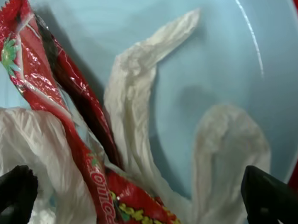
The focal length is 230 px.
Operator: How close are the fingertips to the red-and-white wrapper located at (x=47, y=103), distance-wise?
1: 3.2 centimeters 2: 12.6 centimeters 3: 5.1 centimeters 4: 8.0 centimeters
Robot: 3: 5.1 centimeters
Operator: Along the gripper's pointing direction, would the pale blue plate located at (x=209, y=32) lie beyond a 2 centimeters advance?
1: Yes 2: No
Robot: 1: Yes
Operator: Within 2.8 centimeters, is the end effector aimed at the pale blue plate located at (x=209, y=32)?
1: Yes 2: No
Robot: 2: No
